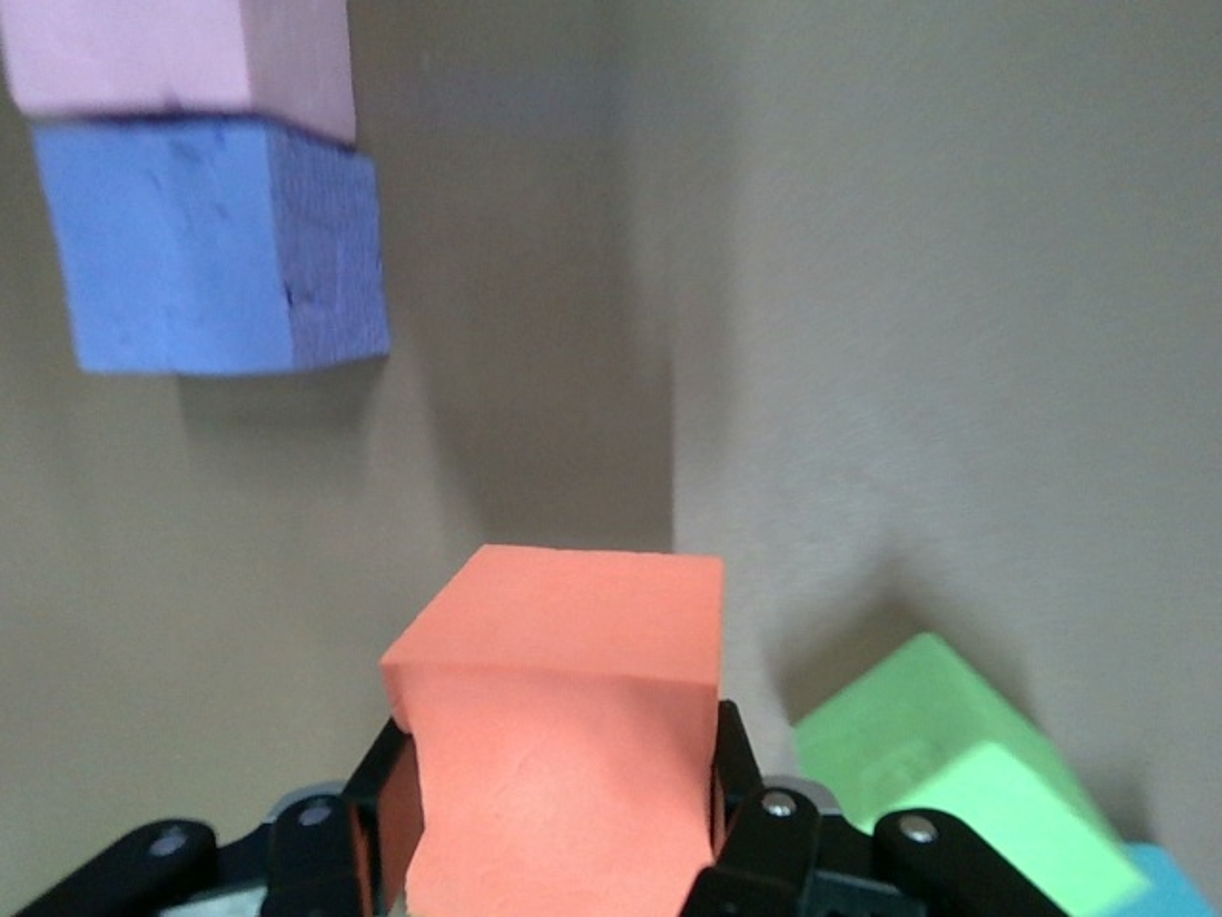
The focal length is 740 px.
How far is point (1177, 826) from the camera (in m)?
0.250
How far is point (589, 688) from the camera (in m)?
0.127
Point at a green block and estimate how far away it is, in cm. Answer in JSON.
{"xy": [919, 736], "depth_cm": 20.8}
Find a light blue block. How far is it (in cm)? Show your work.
Pixel: (218, 237)
Edges: (206, 118), (218, 374)
Apparent size = sqrt((218 - 206)^2 + (374 - 118)^2) = 256 px
True size: about 6.0 cm
Distance = focal length * true size / apparent size = 740 * 6.0 / 256 = 17.3 cm
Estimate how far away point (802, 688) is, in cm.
25.4
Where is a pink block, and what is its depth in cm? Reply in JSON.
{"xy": [83, 58], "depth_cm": 17.2}
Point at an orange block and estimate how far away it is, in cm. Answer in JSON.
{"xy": [554, 682], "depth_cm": 12.8}
